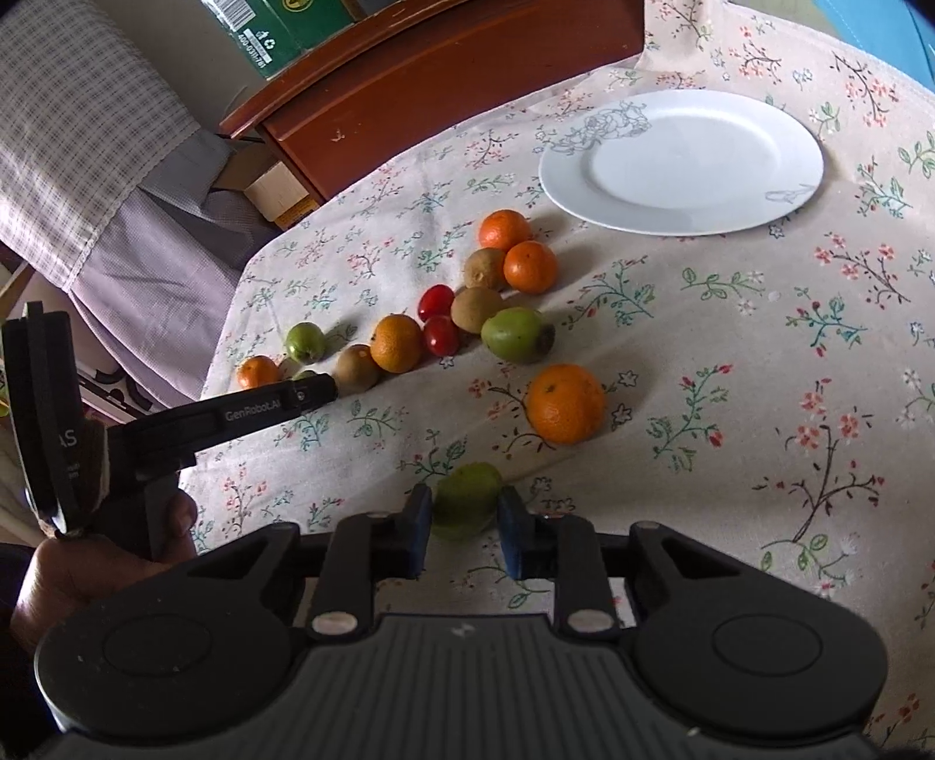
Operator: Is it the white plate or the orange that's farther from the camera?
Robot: white plate
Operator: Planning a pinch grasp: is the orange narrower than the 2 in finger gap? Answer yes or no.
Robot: Yes.
